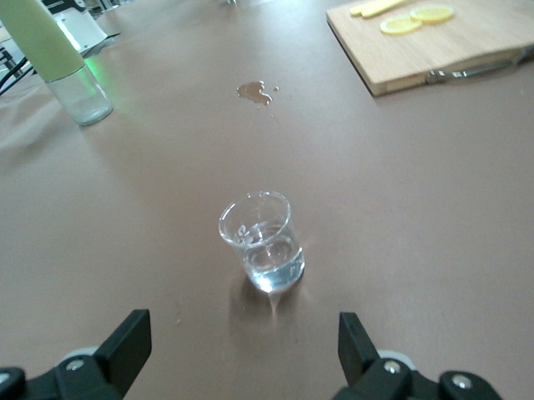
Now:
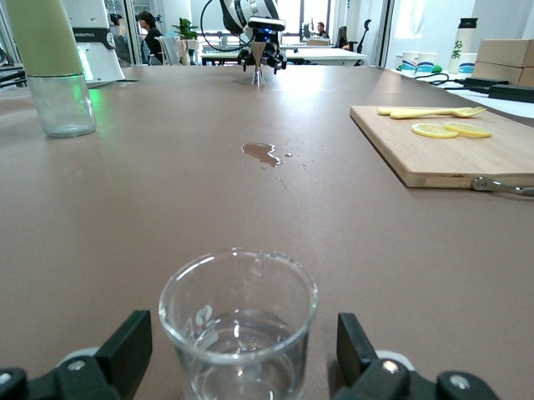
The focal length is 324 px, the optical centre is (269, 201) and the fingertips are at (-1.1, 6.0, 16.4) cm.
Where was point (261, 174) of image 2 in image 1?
[258, 115]
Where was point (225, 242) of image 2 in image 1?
[245, 182]
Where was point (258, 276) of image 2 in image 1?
[262, 204]
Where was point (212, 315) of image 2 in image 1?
[246, 229]
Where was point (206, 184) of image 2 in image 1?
[219, 137]
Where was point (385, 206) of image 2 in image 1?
[355, 120]
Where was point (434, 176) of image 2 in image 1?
[393, 81]
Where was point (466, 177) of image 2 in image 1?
[420, 75]
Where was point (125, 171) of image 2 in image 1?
[155, 141]
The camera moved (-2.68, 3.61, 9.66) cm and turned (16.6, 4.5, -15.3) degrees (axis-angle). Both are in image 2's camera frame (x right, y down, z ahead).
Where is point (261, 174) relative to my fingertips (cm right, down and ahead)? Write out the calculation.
In image 1: (258, 115)
Lens distortion: small
Without the rotation = (258, 115) rotated by (-16.6, -4.5, 15.3) degrees = (243, 206)
Disparity in y = 206 - 174 = 32 px
Pixels from centre = 206 - 201 = 5 px
Depth = (focal length * move down - pixels from centre * move ahead) / disparity = (324 * 3.61 - 5 * 9.66) / 32 = (1169.64 - 48.3) / 32 = 1121.34 / 32 = 35.0 cm
Right of the camera = (x - centre x) * depth / focal length = (261 - 269) * 35.0 / 324 = -0.9 cm
Down from the camera = (y - centre y) * depth / focal length = (174 - 201) * 35.0 / 324 = -2.9 cm
From the fingertips = (right, down, depth) - fingertips = (-0.9, -2.9, 35.0) - (-1.1, 6.0, 16.4) = (0.2, -8.9, 18.6) cm
Would the fingertips close on that exact spot? no
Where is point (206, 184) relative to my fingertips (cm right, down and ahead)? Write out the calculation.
In image 1: (219, 137)
Lens distortion: small
Without the rotation = (219, 137) rotated by (-16.6, -4.5, 15.3) degrees = (200, 216)
Disparity in y = 216 - 184 = 32 px
Pixels from centre = 216 - 201 = 15 px
Depth = (focal length * move down - pixels from centre * move ahead) / disparity = (324 * 3.61 - 15 * 9.66) / 32 = (1169.64 - 144.9) / 32 = 1024.74 / 32 = 32.0 cm
Right of the camera = (x - centre x) * depth / focal length = (206 - 269) * 32.0 / 324 = -6.2 cm
Down from the camera = (y - centre y) * depth / focal length = (184 - 201) * 32.0 / 324 = -1.7 cm
From the fingertips = (right, down, depth) - fingertips = (-6.2, -1.7, 32.0) - (-1.1, 6.0, 16.4) = (-5.1, -7.7, 15.6) cm
Would the fingertips close on that exact spot? no
